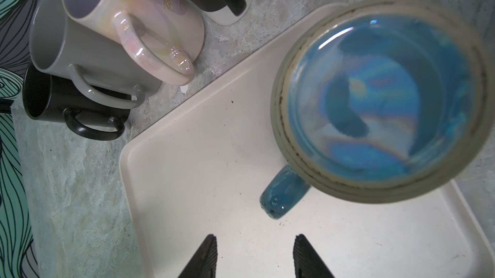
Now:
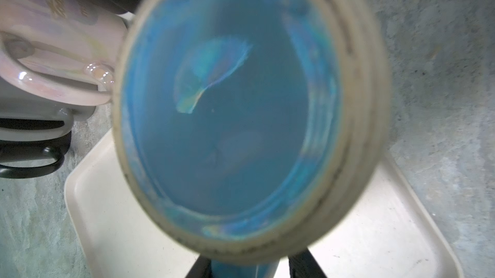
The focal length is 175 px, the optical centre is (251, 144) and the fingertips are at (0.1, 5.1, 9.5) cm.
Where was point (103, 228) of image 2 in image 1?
[151, 196]
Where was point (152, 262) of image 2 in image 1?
[196, 231]
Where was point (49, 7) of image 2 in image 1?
[163, 0]
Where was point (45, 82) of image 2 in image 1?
[150, 58]
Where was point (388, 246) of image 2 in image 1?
[429, 240]
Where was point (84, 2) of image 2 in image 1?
out of view
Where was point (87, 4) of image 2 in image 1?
out of view
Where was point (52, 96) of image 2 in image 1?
[149, 69]
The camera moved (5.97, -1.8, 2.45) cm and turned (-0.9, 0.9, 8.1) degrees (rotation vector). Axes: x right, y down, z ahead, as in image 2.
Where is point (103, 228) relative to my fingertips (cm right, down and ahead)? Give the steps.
Match in image 1: (151, 196)
Lens distortion: small
Without the rotation = (151, 196) rotated by (0.9, -0.9, -8.1) degrees = (156, 207)
Parallax in x = 156 − 103 = 53 px
Pixels from centre = 156 − 251 = -95 px
Depth = (focal length × move right − pixels from centre × move ahead) ÷ parallax = (175 × 5.97 − (-95) × 2.45) ÷ 53 = (1044.75 − (-232.75)) ÷ 53 = 1277.5 ÷ 53 = 24.1 cm
Right of the camera ≈ -20.5 cm
Down from the camera ≈ 10.8 cm
Offset = (right, down, depth) − fingertips = (-20.5, 10.8, 24.1) − (0.1, 5.1, 9.5) = (-20.6, 5.7, 14.6) cm
Between the fingers? no
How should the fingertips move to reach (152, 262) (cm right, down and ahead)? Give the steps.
Match in image 1: (196, 231)
Lens distortion: small
Without the rotation = (196, 231) rotated by (0.9, -0.9, -8.1) degrees = (206, 235)
Parallax in x = 206 − 152 = 54 px
Pixels from centre = 206 − 251 = -45 px
Depth = (focal length × move right − pixels from centre × move ahead) ÷ parallax = (175 × 5.97 − (-45) × 2.45) ÷ 54 = (1044.75 − (-110.25)) ÷ 54 = 1155 ÷ 54 = 21.4 cm
Right of the camera ≈ -12.3 cm
Down from the camera ≈ 13.5 cm
Offset = (right, down, depth) − fingertips = (-12.3, 13.5, 21.4) − (0.1, 5.1, 9.5) = (-12.4, 8.4, 11.9) cm
Between the fingers? no
